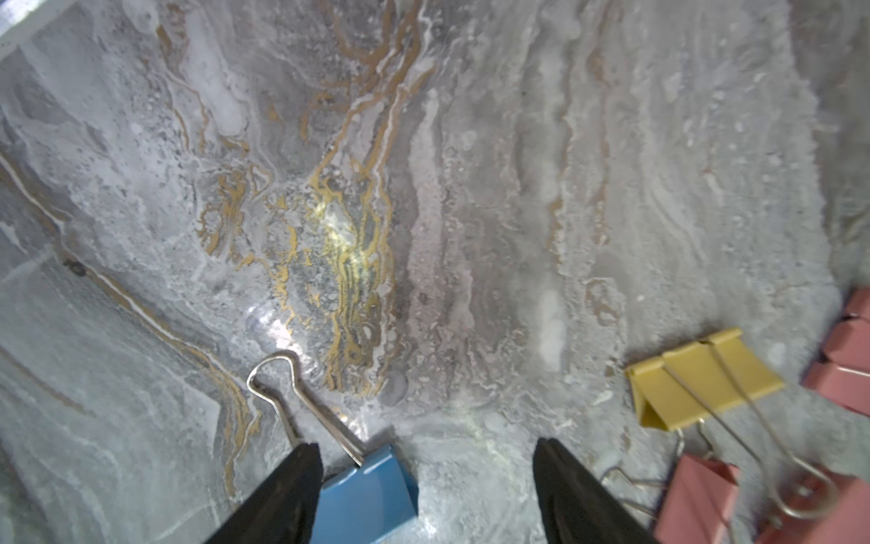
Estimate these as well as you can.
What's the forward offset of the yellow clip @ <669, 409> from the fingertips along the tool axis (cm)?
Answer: Looks like 2.3 cm.
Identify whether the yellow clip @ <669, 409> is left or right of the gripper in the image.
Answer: It's right for the yellow clip @ <669, 409>.
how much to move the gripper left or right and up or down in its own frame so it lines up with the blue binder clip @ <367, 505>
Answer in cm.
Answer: The gripper should go 2.3 cm left and 3.9 cm down.
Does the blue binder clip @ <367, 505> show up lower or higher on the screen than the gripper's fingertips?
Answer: In the photo, the blue binder clip @ <367, 505> appears lower than the gripper's fingertips.
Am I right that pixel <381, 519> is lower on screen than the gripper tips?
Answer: Yes.
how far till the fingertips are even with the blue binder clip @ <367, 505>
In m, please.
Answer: Around 0.006 m forward.
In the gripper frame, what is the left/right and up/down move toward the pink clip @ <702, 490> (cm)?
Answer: The sideways and vertical offset from the gripper's axis to the pink clip @ <702, 490> is 11.9 cm right and 4.8 cm down.
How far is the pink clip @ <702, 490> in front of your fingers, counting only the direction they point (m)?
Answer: Approximately 0.016 m.
